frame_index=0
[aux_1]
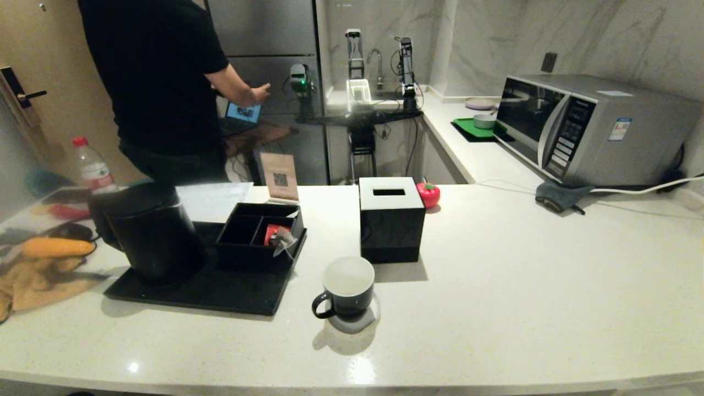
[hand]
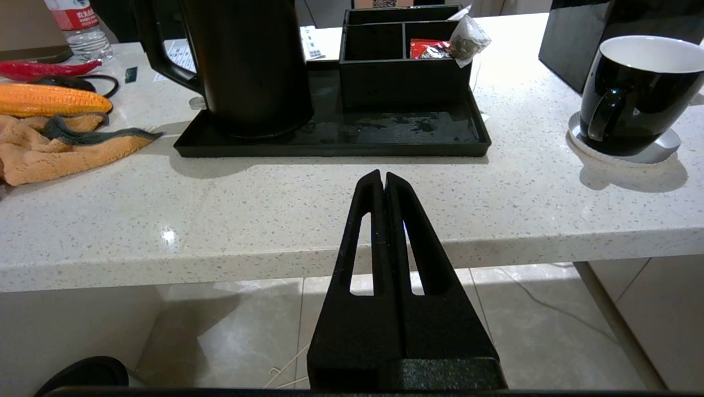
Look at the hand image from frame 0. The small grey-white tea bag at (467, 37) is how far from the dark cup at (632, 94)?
201 mm
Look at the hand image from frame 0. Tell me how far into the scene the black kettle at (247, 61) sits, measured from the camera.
438 mm
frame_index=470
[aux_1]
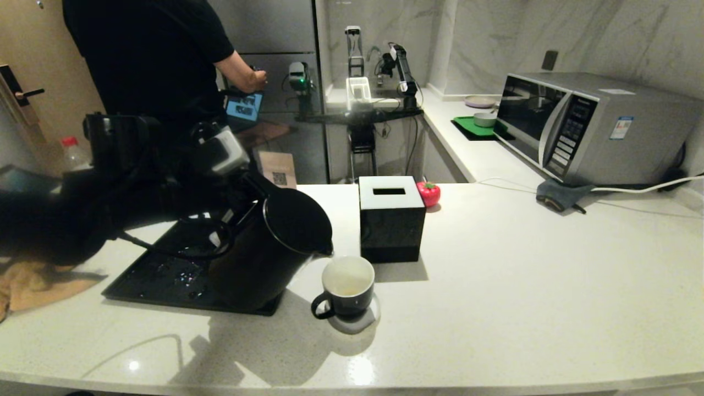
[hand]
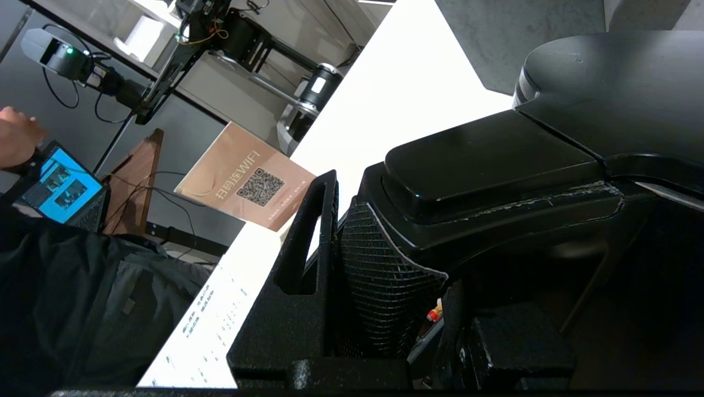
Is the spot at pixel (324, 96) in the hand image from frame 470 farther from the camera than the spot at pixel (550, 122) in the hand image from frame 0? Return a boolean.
true
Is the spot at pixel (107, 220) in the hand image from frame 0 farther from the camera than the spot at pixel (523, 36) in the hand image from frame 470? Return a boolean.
true
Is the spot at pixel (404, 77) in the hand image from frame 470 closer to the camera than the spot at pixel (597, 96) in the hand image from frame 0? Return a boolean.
false
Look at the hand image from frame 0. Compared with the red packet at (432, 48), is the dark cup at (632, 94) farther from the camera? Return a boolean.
false
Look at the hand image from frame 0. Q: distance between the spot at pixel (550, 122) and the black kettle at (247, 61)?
402 mm
